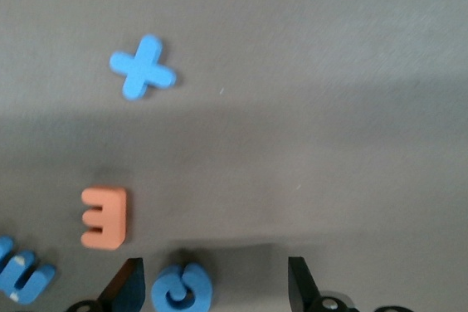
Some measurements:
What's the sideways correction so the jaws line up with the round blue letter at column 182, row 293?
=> Left by 0.018 m.
